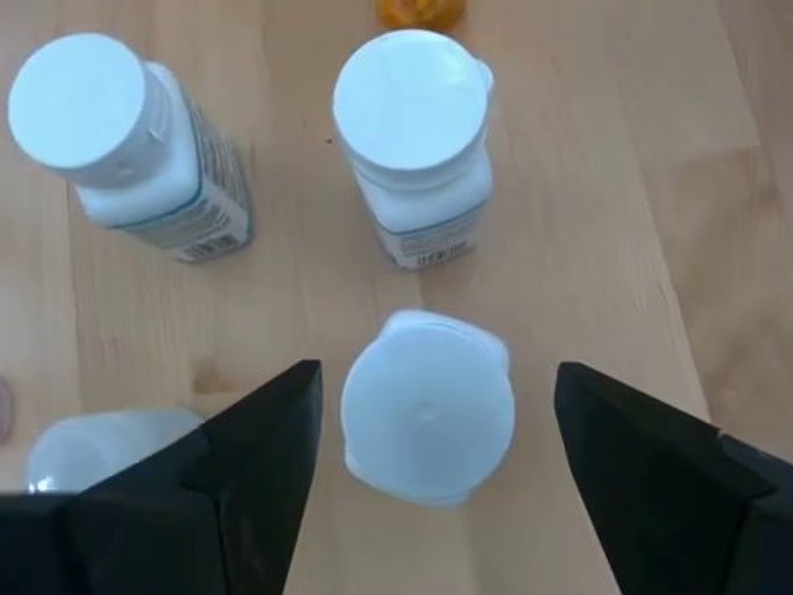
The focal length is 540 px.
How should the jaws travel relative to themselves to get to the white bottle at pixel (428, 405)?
left by 2 mm / down by 7 mm / forward by 4 mm

